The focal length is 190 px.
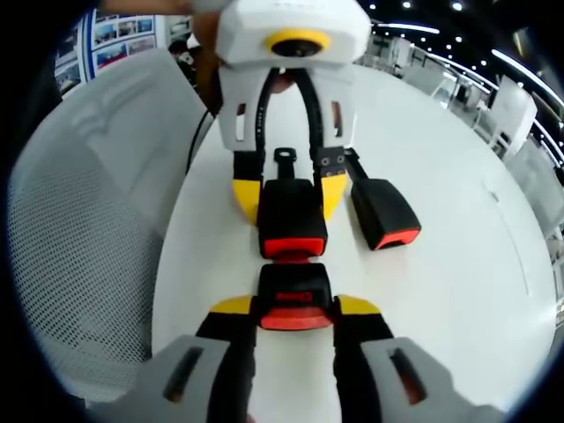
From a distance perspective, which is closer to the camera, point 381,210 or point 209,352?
point 209,352

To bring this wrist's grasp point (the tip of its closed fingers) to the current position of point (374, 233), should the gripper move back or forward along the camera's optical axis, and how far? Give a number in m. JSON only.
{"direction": "forward", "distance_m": 0.020}

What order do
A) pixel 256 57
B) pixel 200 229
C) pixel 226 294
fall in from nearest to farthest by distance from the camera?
1. pixel 256 57
2. pixel 226 294
3. pixel 200 229

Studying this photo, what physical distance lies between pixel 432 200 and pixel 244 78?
0.838ft

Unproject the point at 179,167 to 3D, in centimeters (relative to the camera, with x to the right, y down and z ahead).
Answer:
(-15.5, -6.9, 22.7)

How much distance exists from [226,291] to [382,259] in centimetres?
13.7

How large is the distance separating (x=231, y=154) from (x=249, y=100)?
0.13m

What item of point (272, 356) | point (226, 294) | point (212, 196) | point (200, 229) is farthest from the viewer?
point (212, 196)

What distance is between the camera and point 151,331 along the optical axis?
0.11 metres

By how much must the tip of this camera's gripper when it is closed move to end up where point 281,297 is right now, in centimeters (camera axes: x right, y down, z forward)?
(-0.8, -1.1, -1.6)

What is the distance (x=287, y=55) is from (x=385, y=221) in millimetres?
140

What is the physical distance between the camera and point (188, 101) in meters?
0.24

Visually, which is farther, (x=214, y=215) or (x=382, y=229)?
(x=214, y=215)

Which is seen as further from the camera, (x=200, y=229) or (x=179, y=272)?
(x=200, y=229)

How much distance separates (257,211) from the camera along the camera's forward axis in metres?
0.15

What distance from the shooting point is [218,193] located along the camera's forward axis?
0.19m

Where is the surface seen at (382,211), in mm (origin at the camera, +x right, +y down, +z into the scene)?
(82, -5, 147)

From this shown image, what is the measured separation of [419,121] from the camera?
0.39 m

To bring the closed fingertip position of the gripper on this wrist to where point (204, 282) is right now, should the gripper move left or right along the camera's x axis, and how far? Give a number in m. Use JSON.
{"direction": "left", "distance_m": 0.073}

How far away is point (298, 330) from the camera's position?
117 millimetres

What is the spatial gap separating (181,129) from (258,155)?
196 millimetres

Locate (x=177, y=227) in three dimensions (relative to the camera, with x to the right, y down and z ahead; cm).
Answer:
(-11.0, 1.1, 16.2)

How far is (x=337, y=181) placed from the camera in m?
0.14

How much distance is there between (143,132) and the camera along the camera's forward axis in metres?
0.15

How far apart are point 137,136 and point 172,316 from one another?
19.1cm

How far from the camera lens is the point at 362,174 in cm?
20.5

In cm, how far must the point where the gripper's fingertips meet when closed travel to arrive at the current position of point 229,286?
5.1
